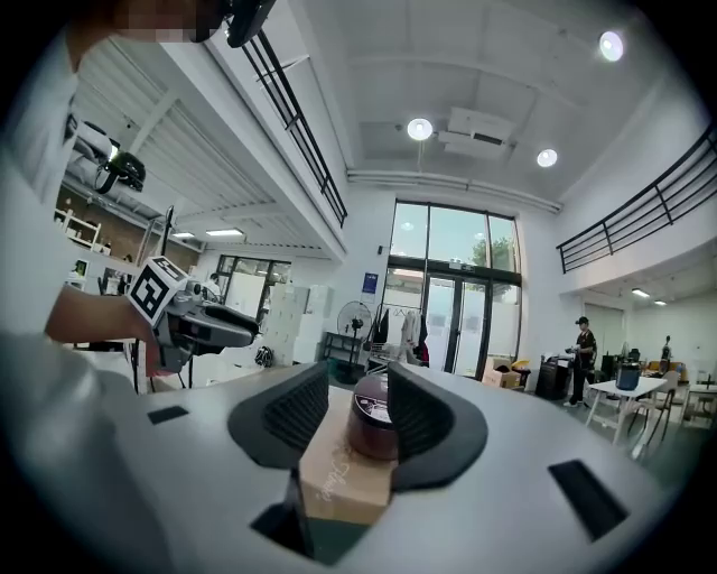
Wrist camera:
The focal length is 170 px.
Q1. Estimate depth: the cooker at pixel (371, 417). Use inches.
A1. Its depth is about 15 inches.

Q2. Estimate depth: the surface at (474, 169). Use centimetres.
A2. Estimated at 355 centimetres.

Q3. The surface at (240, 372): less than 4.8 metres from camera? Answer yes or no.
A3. yes

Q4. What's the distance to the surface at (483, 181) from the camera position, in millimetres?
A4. The surface at (483, 181) sits about 3457 millimetres away.

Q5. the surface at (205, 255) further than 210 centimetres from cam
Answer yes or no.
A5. yes

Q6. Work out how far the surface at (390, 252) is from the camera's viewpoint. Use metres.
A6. 3.96 metres from the camera.

